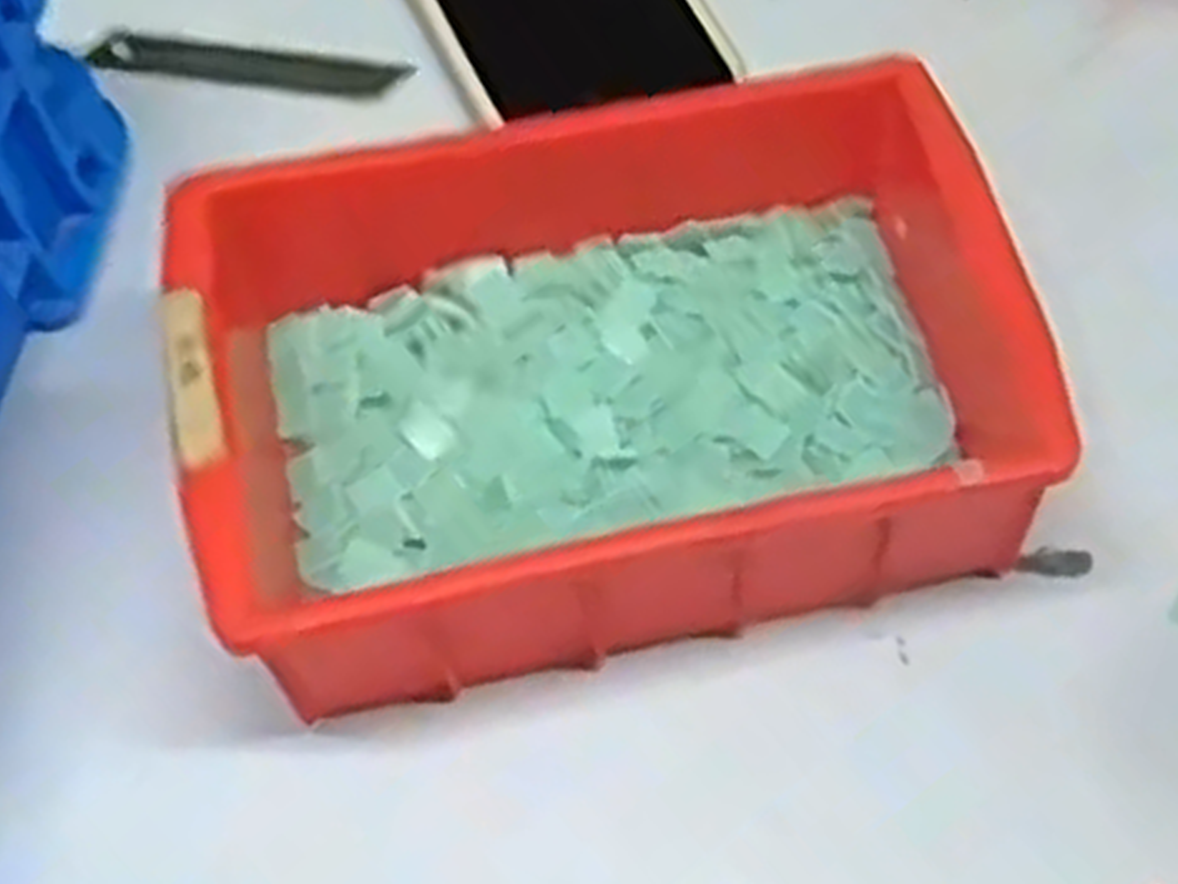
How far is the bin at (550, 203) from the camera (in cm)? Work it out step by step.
Opposite edges: (173, 458), (1045, 310)
True size ≈ 22.8 cm
Size in the image = √((1045 − 173)² + (458 − 310)²) = 884 px
Focal length ≈ 1610 px
Depth = focal length × true size ÷ size in the image = 1610 × 22.8 ÷ 884 = 41.5 cm
